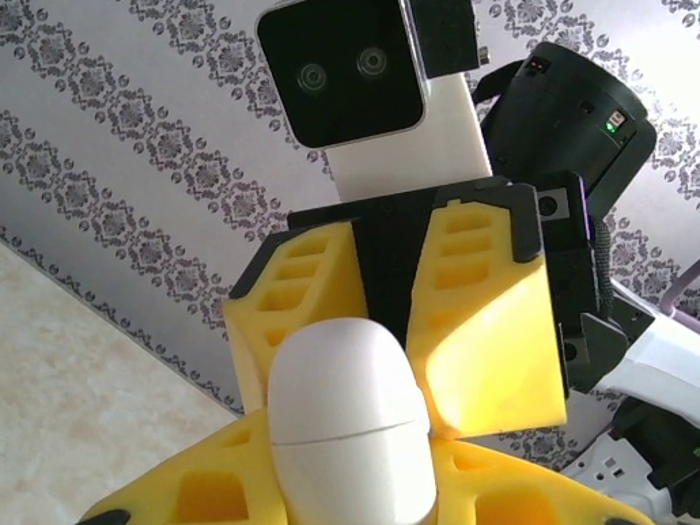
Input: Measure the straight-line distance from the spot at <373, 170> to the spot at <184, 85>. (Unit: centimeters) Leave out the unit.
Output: 56.9
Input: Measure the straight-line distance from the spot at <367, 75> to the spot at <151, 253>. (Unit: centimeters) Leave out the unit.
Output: 62.8
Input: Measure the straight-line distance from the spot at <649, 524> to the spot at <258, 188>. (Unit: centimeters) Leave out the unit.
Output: 65.5
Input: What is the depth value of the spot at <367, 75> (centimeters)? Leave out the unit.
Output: 15.1
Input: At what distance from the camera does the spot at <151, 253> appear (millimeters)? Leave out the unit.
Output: 717
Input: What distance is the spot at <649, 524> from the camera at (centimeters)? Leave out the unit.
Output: 6.1
